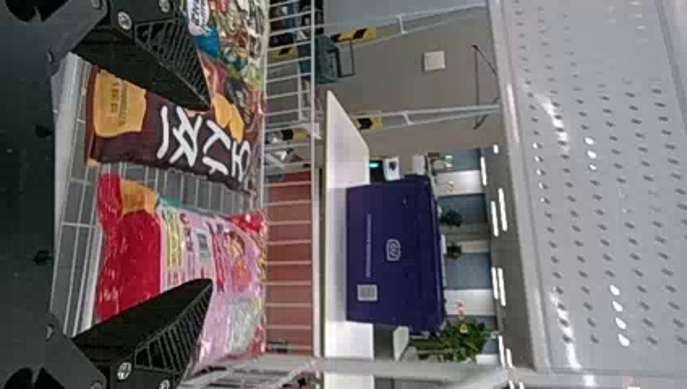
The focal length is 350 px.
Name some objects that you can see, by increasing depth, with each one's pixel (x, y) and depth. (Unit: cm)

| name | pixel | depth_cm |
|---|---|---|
| colorful snack bag | [153, 245] | 26.4 |
| brown snack bag | [125, 122] | 26.6 |
| white perforated metal panel | [592, 170] | 38.3 |
| dark blue box | [394, 276] | 121.5 |
| green potted plant | [460, 341] | 834.0 |

